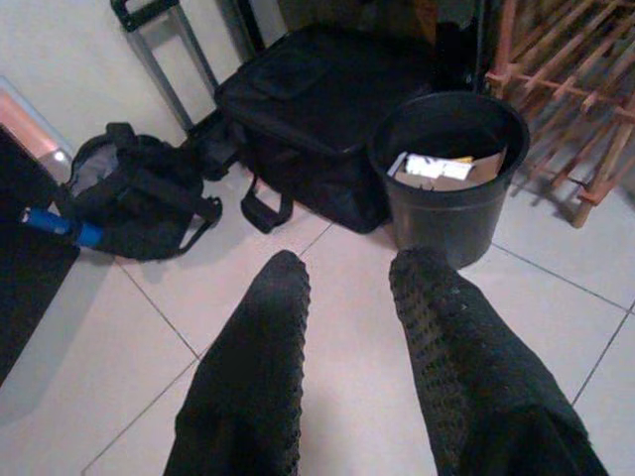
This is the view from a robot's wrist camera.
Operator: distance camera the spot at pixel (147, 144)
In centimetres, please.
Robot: 83.0 cm
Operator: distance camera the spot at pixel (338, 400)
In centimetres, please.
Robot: 66.5 cm
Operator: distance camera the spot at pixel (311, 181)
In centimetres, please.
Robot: 81.7 cm
